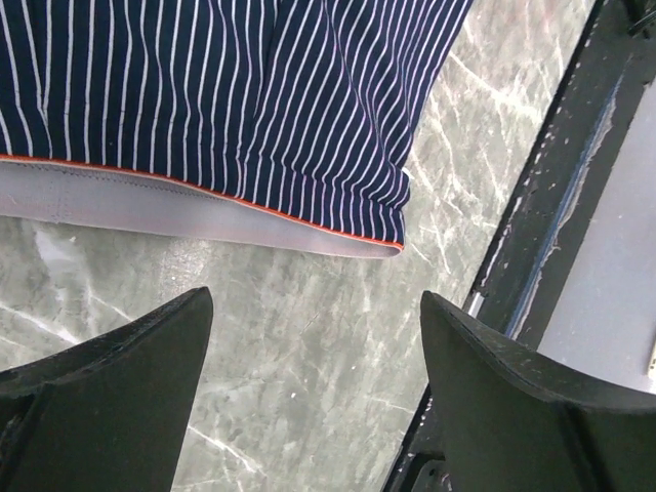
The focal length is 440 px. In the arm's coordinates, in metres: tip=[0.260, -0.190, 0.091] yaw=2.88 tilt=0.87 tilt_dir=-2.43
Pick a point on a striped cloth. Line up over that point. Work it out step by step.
Striped cloth: pixel (251, 99)
Where the gripper would land: (227, 254)
Error right in the image ≈ 0.011 m
Error up in the image ≈ 0.072 m
Image right, in the arm's axes = (cos(yaw), sin(yaw)) = (cos(2.88), sin(2.88)) = (-0.966, 0.259)
Image up, in the arm's axes = (-sin(yaw), cos(yaw)) = (-0.259, -0.966)
Move = error right · image right + error up · image up = 0.011 · (-0.966, 0.259) + 0.072 · (-0.259, -0.966) = (-0.029, -0.067) m
Target = tip + move = (0.260, -0.190) + (-0.029, -0.067) = (0.231, -0.257) m
Distance to move = √((-0.029)² + (-0.067)²) = 0.073 m
Lined up before the move (within 0.02 m)? 0.073 ≥ 0.02, so no
